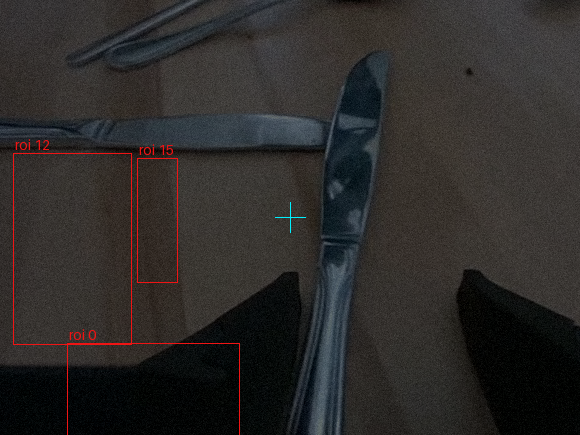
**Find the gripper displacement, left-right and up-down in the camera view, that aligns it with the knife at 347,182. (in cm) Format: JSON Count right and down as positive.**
{"right_cm": -1.0, "down_cm": -2.4}

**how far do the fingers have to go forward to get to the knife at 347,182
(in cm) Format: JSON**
{"estimate_cm": 2.1}

